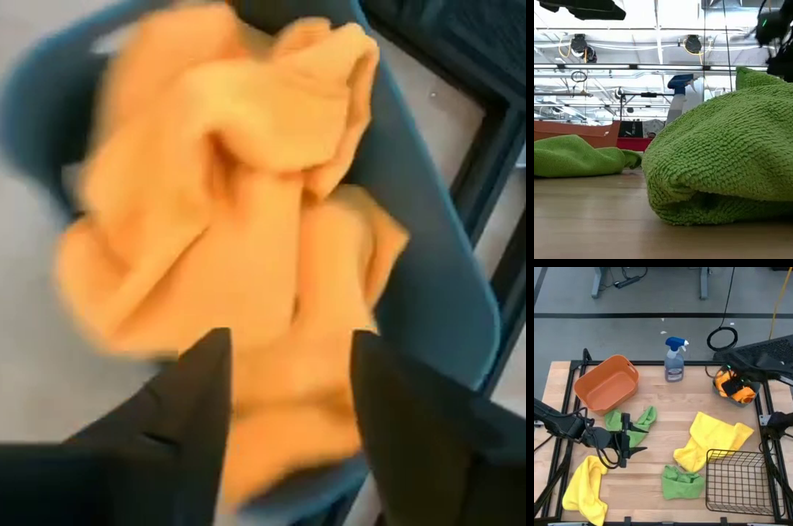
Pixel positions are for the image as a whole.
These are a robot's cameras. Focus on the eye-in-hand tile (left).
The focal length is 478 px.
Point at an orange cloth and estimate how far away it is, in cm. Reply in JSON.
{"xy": [218, 250], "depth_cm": 18.0}
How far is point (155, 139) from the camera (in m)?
0.177
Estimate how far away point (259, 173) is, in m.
0.177
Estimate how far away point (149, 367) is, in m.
0.253
